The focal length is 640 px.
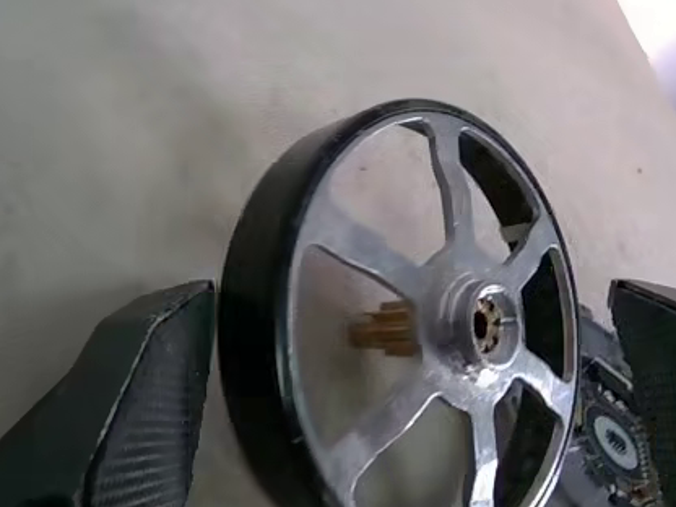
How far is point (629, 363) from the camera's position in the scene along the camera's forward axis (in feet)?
0.314

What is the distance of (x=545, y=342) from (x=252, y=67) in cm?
8.9

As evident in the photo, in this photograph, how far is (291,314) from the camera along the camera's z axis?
3.66 inches

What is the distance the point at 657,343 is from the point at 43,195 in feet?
0.307

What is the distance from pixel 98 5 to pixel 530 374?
10.7 centimetres

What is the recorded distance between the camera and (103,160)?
0.363 ft

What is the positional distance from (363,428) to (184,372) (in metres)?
0.026

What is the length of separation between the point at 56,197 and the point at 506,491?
0.310ft

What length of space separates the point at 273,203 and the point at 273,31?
0.257 feet

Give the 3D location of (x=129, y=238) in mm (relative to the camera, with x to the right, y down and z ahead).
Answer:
(-35, -3, 109)

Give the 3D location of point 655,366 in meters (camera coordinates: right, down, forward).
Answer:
(0.044, 0.016, 0.088)

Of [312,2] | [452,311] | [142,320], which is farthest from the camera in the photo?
[312,2]

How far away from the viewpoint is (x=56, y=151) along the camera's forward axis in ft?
0.346

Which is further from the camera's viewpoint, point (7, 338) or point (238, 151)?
point (238, 151)

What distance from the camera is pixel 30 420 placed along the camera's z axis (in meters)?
0.065

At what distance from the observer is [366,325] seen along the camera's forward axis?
0.131m

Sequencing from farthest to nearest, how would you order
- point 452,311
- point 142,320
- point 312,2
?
point 312,2 > point 452,311 > point 142,320

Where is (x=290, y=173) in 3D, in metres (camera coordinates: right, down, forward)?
(-0.007, -0.013, 0.101)

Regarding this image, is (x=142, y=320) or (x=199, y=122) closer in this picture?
(x=142, y=320)

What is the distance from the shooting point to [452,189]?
0.117 m

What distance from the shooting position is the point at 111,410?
0.064 meters

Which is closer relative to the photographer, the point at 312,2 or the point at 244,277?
the point at 244,277

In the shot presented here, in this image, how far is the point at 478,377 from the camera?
0.110 meters
